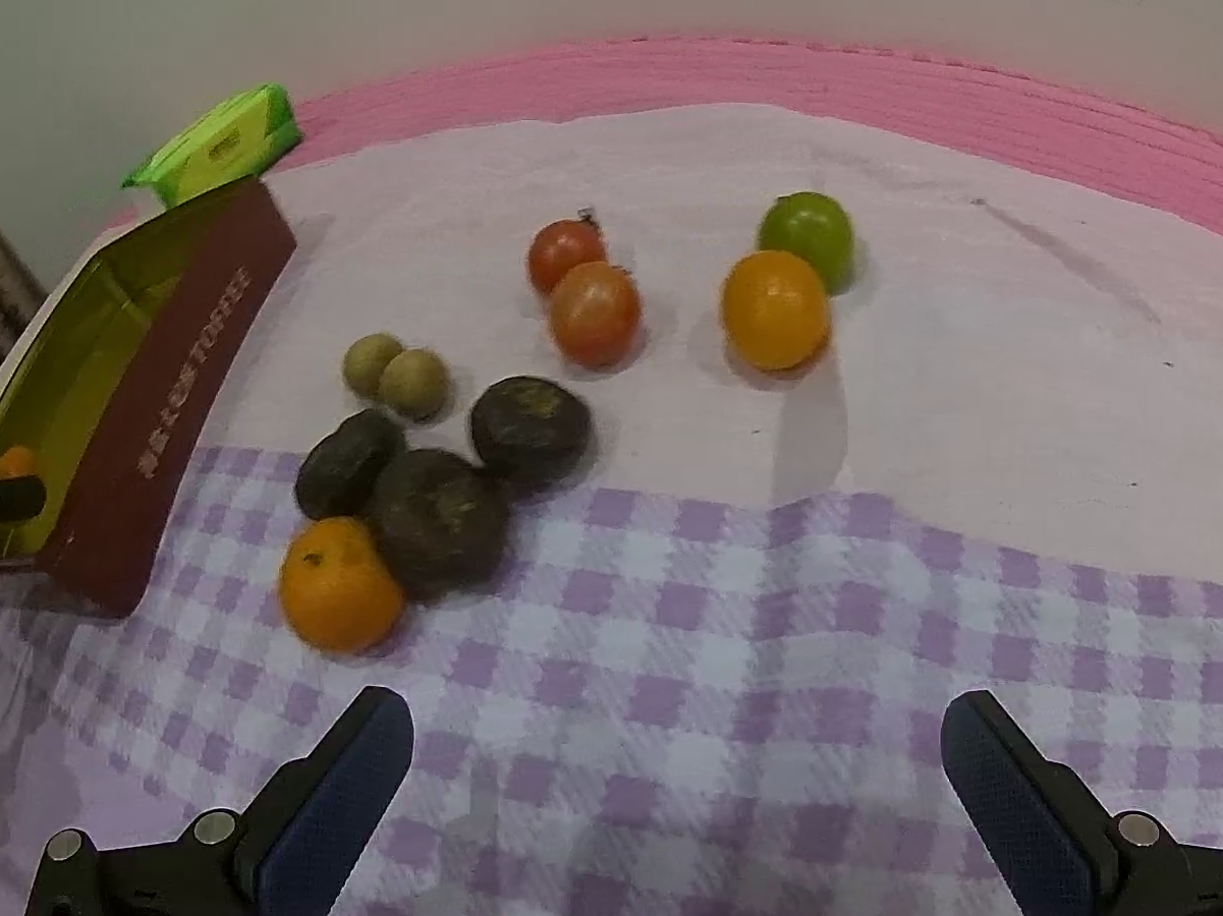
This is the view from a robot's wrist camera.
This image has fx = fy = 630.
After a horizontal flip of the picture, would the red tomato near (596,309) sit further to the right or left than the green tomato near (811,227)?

Right.

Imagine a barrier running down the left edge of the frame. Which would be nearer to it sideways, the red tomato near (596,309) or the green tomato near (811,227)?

The red tomato.

